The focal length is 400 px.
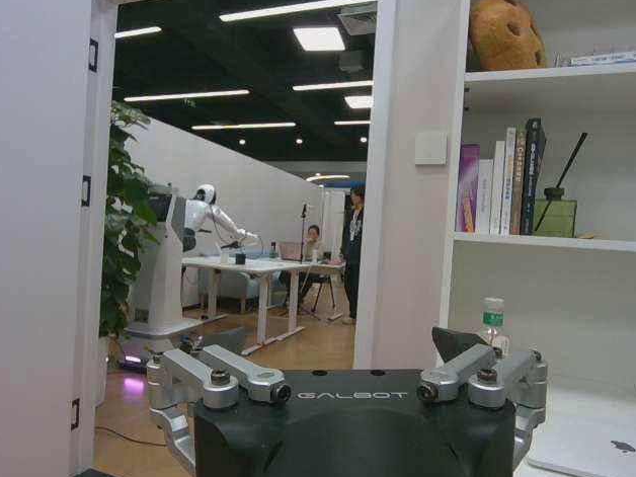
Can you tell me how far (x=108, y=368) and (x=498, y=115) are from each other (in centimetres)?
296.3

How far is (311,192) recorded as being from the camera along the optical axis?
25.060 feet

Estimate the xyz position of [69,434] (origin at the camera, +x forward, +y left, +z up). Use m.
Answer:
(1.560, 0.985, -0.779)

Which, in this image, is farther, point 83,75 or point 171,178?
point 171,178

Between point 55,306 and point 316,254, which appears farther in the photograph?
point 316,254

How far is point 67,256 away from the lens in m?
1.526

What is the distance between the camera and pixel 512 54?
2.775 feet

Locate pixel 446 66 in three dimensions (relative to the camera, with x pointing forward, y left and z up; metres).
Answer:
(1.118, -0.361, 0.485)

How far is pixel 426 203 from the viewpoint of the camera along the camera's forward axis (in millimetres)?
1135

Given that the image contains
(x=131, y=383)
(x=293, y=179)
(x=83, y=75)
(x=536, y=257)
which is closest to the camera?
(x=536, y=257)

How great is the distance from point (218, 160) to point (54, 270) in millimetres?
4130

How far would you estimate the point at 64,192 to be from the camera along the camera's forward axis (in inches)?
59.38

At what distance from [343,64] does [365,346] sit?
5.752 m

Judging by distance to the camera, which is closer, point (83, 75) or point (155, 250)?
point (83, 75)

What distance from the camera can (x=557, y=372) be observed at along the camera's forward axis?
39.45 inches

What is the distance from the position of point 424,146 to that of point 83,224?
134.8 cm

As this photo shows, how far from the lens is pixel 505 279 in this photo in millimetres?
1046

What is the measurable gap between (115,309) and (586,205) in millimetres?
2265

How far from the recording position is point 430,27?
44.61 inches

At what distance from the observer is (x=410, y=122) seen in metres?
1.151

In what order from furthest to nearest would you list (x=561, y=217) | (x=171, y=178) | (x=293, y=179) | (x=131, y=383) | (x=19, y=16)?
(x=293, y=179) → (x=171, y=178) → (x=131, y=383) → (x=19, y=16) → (x=561, y=217)

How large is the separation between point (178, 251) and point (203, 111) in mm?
5610

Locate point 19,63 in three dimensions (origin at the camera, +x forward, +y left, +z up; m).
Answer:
(1.360, 1.017, 0.598)
